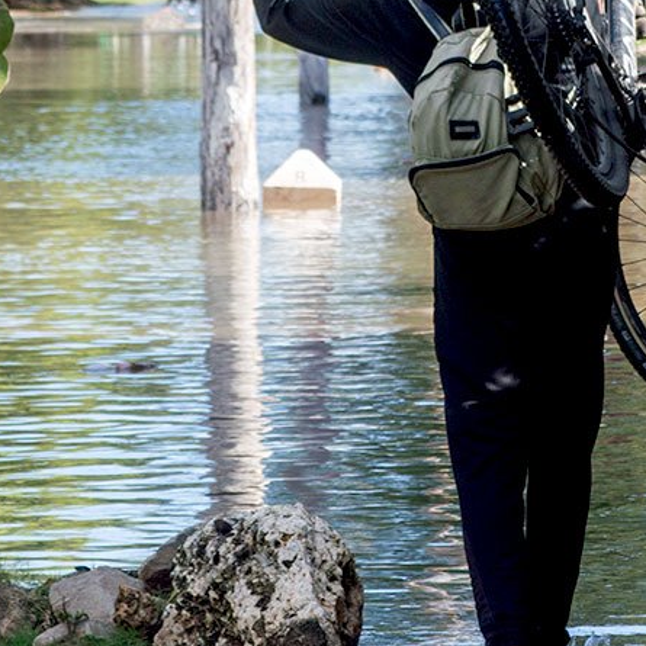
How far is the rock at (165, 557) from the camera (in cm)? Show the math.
Edge pixels: (189, 527), (160, 593)
Real size: about 17.6 cm
Size in pixels = sqrt((189 - 160)^2 + (593 - 527)^2) = 72 px
Focal length: about 4580 px
Distance = focal length * real size / size in pixels = 4580 * 17.6 / 72 = 1119.6 cm
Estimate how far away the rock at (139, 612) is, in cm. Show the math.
Edge pixels: (115, 601), (162, 618)
Real size: about 12.0 cm
Size in pixels = sqrt((162 - 115)^2 + (618 - 601)^2) = 50 px
Distance = focal length * real size / size in pixels = 4580 * 12.0 / 50 = 1099.2 cm
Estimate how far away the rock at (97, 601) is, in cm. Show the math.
Edge pixels: (48, 603), (143, 593)
Real size: about 23.1 cm
Size in pixels = sqrt((143 - 48)^2 + (603 - 593)^2) = 96 px
Distance = focal length * real size / size in pixels = 4580 * 23.1 / 96 = 1102.1 cm
